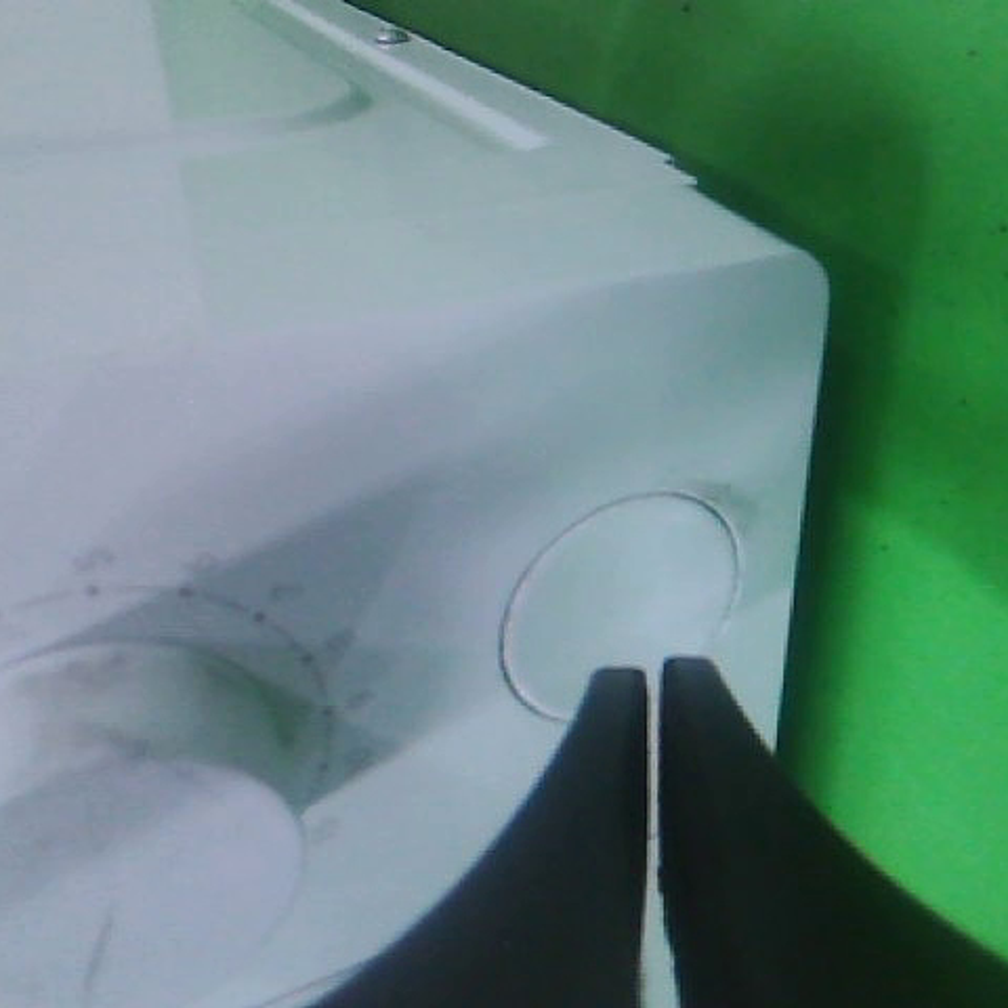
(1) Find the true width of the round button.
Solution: approx. 34 millimetres
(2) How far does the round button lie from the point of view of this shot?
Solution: approx. 134 millimetres
